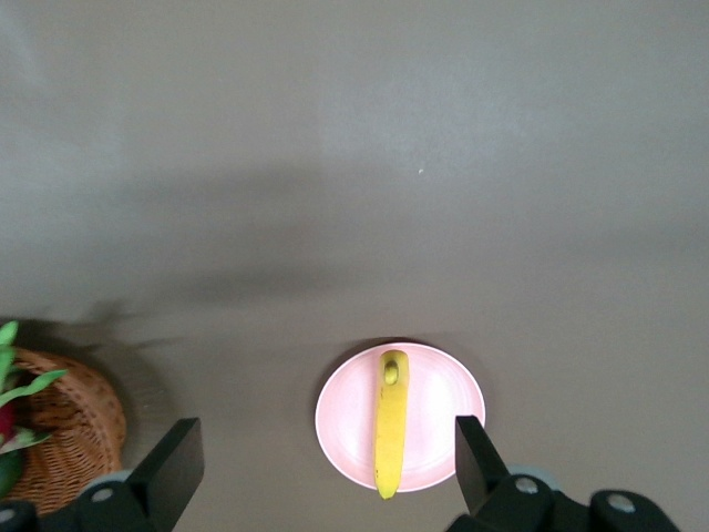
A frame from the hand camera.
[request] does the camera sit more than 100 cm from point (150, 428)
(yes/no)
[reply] No.
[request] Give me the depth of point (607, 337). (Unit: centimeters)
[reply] 49.8 cm.
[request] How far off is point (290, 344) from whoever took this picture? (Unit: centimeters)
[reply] 49.9 cm.
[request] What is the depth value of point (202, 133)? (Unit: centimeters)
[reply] 44.1 cm.
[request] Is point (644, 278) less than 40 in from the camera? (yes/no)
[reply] Yes.
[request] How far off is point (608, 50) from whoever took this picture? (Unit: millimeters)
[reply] 423 mm.
